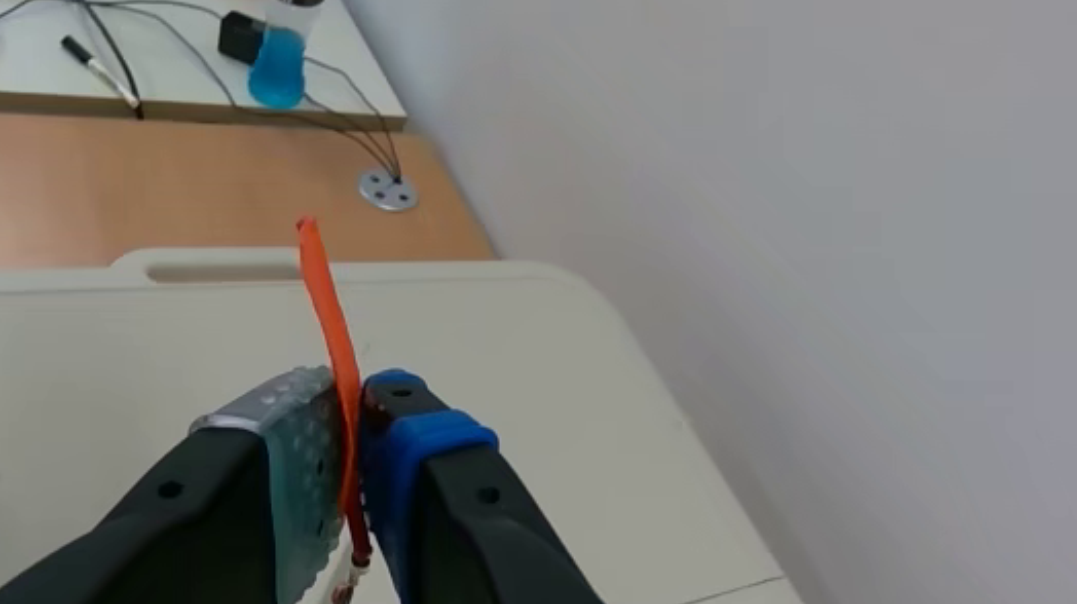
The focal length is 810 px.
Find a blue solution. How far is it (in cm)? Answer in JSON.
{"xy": [276, 85], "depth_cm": 97.1}
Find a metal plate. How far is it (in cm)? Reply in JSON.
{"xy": [389, 194], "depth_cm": 95.2}
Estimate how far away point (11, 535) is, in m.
0.353
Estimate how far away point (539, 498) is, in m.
0.455
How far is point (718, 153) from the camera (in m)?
0.656
